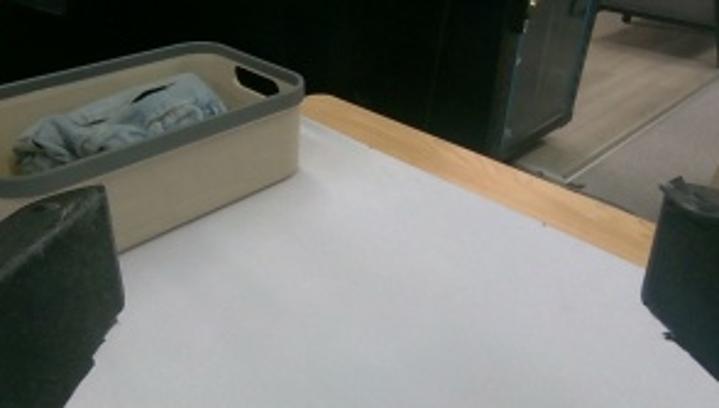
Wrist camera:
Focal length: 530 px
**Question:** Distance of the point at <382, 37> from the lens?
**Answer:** about 1.455 meters

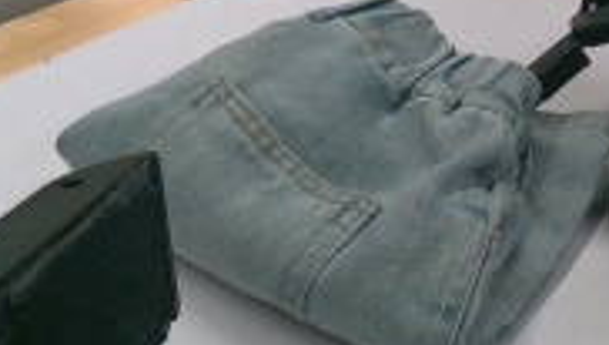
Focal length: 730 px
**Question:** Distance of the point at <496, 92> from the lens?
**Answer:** about 0.293 meters

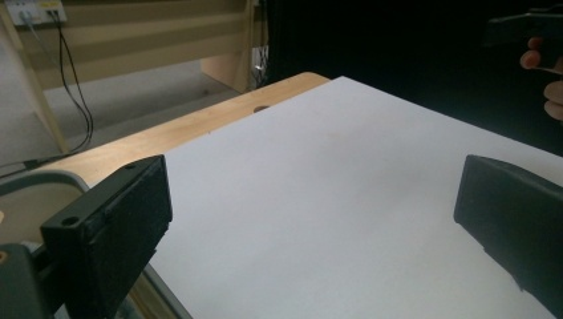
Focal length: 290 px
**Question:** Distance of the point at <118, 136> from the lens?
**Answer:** about 1.591 meters

